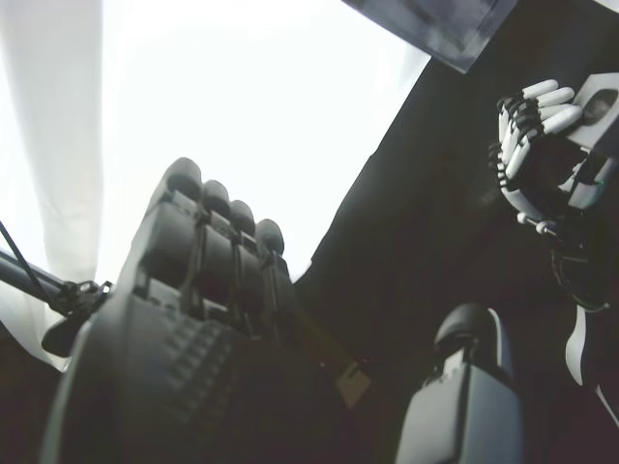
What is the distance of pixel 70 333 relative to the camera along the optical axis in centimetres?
26.3
